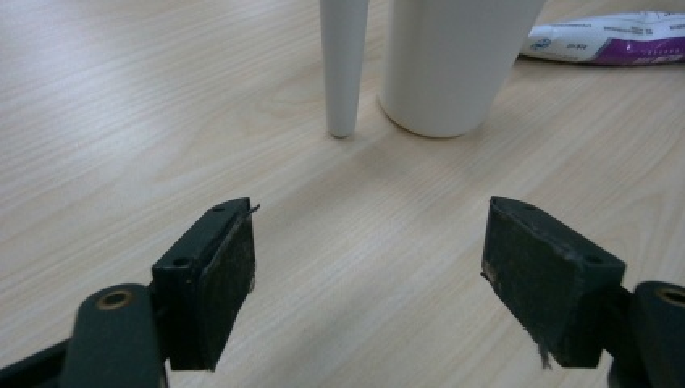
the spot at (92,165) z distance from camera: 19 cm
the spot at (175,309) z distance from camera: 7 cm
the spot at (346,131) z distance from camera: 21 cm
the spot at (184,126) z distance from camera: 21 cm
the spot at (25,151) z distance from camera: 20 cm
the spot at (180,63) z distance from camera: 25 cm
